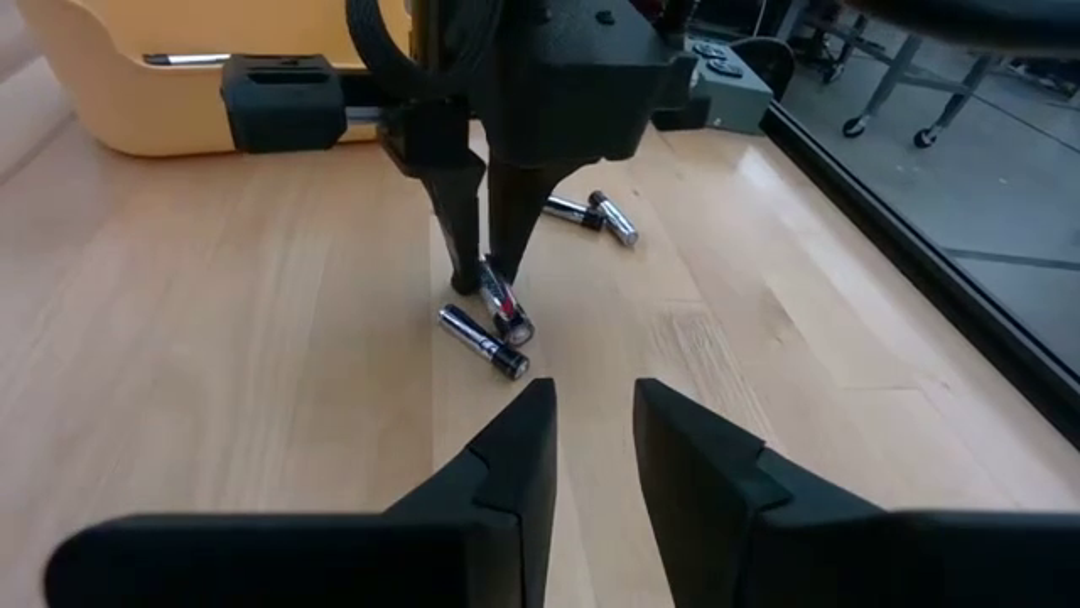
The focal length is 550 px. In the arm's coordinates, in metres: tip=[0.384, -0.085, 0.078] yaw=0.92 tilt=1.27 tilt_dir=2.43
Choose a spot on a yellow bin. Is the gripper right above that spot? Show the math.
Yellow bin: at (147, 108)
Spot straight below the gripper: (523, 591)
Offset right in the picture ≈ -0.193 m
Offset up in the picture ≈ 0.185 m
Picture right, in the arm's axes = (cos(yaw), sin(yaw)) = (cos(0.92), sin(0.92)) = (0.606, 0.796)
Picture up, in the arm's axes = (-sin(yaw), cos(yaw)) = (-0.796, 0.606)
Move = offset right * picture right + offset up * picture up = -0.193 * (0.606, 0.796) + 0.185 * (-0.796, 0.606) = (-0.264, -0.042) m
New position = tip + move = (0.384, -0.085) + (-0.264, -0.042) = (0.120, -0.127) m
Length of the move = sqrt((-0.264)^2 + (-0.042)^2) = 0.267 m
Lined up (within 0.02 m)? 0.267 >= 0.02, so no
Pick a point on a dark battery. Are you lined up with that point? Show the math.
Dark battery: at (586, 217)
Spot straight below the gripper: (523, 591)
Offset right in the picture ≈ 0.027 m
Offset up in the picture ≈ 0.204 m
Picture right, in the arm's axes = (cos(yaw), sin(yaw)) = (cos(0.92), sin(0.92)) = (0.606, 0.796)
Picture up, in the arm's axes = (-sin(yaw), cos(yaw)) = (-0.796, 0.606)
Move = offset right * picture right + offset up * picture up = 0.027 * (0.606, 0.796) + 0.204 * (-0.796, 0.606) = (-0.146, 0.145) m
New position = tip + move = (0.384, -0.085) + (-0.146, 0.145) = (0.238, 0.060) m
Length of the move = sqrt((-0.146)^2 + 0.145^2) = 0.206 m
Lined up (within 0.02 m)? 0.206 >= 0.02, so no
